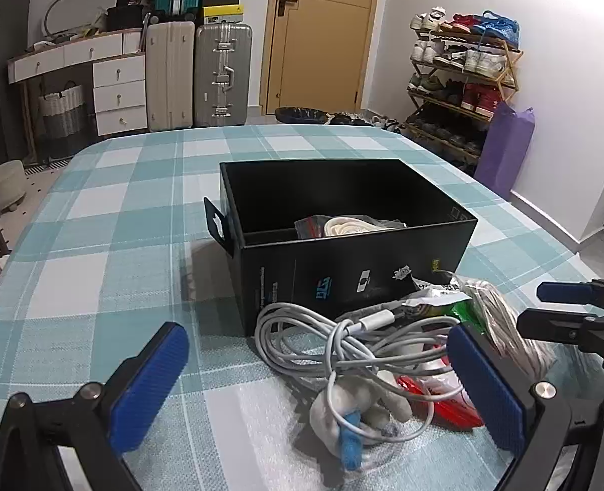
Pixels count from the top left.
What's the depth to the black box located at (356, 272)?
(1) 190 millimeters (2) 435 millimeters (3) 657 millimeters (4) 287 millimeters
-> 1
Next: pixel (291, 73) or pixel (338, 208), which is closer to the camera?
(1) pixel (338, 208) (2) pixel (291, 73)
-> 1
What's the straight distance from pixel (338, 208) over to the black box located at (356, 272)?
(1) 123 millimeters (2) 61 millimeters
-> 1
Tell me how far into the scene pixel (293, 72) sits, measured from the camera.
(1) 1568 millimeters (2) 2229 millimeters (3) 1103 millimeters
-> 2
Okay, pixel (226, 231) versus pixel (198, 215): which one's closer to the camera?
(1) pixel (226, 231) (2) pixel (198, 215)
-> 1
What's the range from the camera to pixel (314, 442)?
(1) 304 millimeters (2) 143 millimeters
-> 2
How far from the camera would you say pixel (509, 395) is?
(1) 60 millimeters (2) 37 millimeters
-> 1
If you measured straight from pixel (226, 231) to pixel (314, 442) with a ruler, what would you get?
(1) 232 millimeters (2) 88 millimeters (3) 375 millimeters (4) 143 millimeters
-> 4
